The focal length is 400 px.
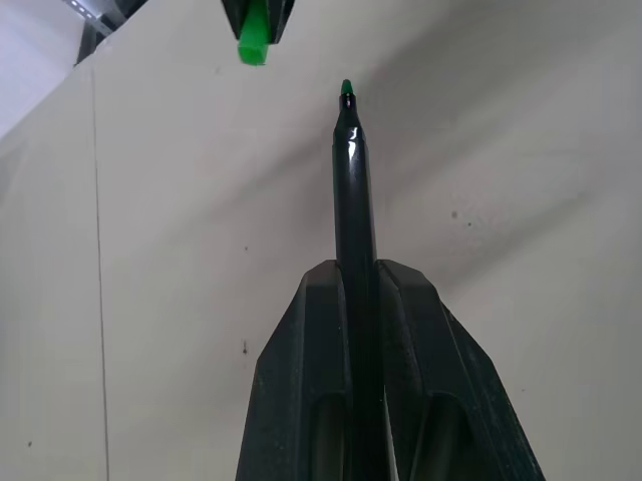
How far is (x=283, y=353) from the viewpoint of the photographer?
0.217ft

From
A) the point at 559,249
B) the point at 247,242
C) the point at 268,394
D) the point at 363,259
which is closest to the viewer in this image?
the point at 268,394

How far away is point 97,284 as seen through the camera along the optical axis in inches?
11.23

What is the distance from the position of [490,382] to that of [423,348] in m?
0.011

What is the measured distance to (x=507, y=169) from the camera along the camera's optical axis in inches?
6.41

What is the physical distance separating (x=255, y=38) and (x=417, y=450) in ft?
0.432

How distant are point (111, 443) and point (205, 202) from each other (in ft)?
0.486

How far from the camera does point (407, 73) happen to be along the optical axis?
209 millimetres

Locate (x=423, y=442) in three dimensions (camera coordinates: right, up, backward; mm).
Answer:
(16, -31, -61)

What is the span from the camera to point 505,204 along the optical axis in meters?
0.158

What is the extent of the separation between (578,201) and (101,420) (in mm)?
265

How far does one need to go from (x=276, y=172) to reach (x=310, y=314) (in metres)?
0.170

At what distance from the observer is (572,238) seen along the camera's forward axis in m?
0.141

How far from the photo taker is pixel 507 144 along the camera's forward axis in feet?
0.548

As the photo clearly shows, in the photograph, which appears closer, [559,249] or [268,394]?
[268,394]

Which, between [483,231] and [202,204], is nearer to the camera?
[483,231]

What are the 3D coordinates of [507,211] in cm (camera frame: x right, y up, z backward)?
(7.4, 1.2, -15.6)

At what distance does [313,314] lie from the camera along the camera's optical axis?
0.231 ft

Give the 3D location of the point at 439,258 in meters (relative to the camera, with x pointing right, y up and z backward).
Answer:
(0.049, -0.007, -0.162)

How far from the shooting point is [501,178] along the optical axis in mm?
163

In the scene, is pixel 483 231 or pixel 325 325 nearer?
pixel 325 325

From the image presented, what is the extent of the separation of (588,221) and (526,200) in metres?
0.023

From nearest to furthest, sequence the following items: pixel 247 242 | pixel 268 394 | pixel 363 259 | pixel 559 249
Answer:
pixel 268 394 → pixel 363 259 → pixel 559 249 → pixel 247 242
